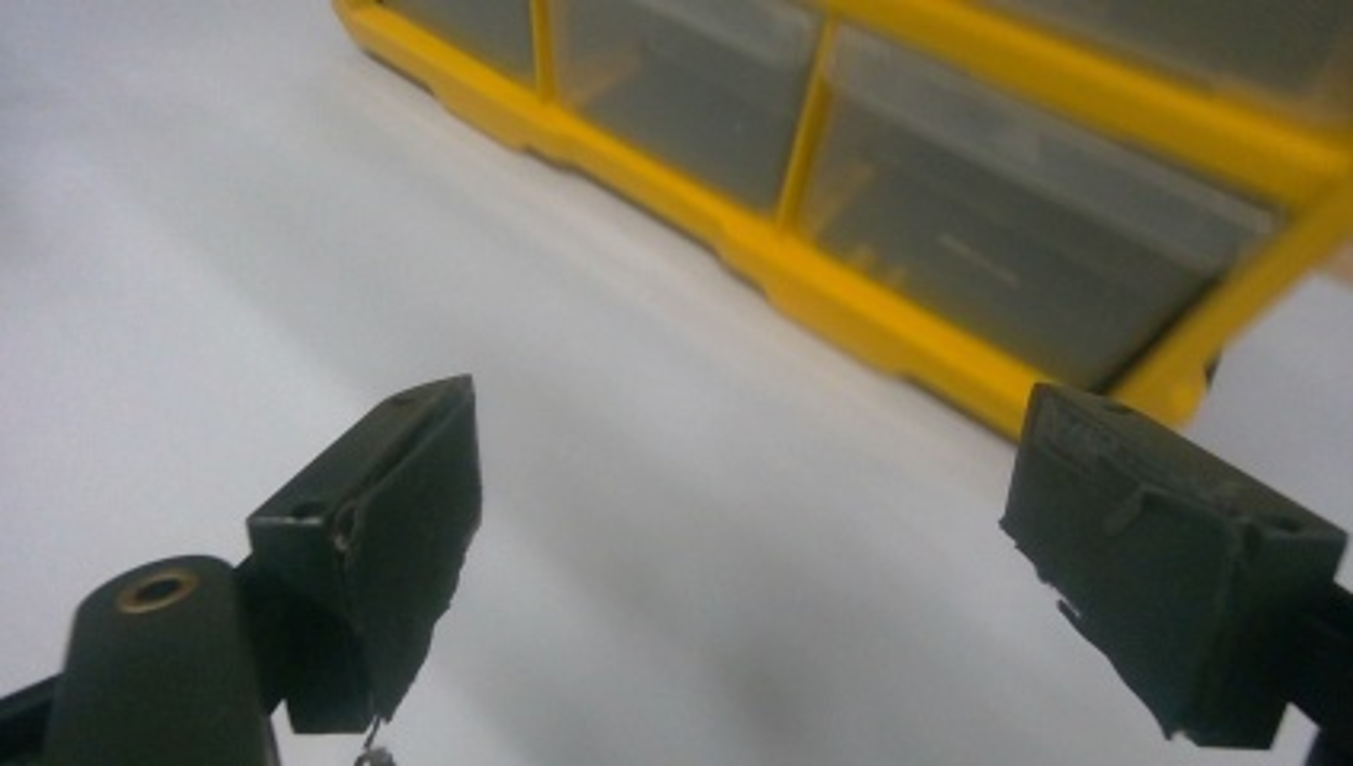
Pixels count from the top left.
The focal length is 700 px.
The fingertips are 105 millimetres off the table.
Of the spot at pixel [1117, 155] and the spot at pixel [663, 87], the spot at pixel [663, 87] is lower.
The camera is 199 millimetres above the table.
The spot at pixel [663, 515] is 0 millimetres above the table.
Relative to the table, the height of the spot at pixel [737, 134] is 54 millimetres.
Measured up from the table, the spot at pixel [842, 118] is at 78 millimetres.
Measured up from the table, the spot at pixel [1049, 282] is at 59 millimetres.
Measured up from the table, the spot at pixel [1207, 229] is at 97 millimetres.
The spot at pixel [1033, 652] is 0 millimetres above the table.
